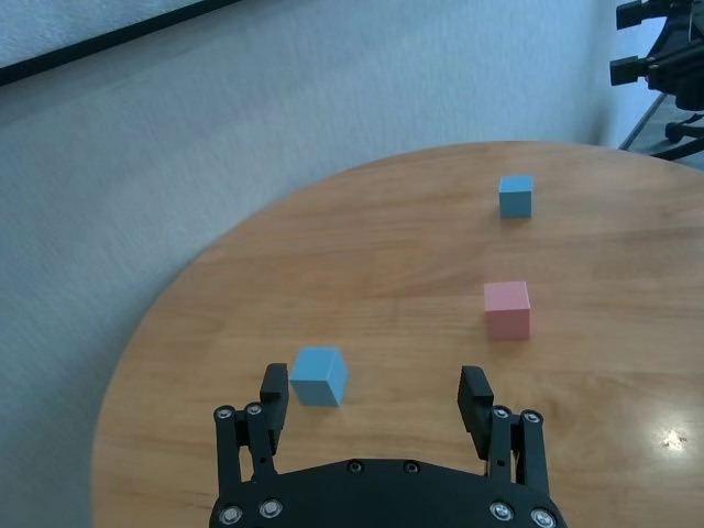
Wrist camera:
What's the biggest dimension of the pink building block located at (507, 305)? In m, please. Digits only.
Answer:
0.042
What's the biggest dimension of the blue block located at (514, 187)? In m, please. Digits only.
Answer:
0.042
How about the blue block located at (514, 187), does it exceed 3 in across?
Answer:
nope
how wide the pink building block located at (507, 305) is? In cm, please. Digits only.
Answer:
2.9
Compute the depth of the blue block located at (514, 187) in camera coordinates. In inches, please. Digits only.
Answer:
16.5
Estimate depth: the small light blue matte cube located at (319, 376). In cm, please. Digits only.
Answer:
29.5
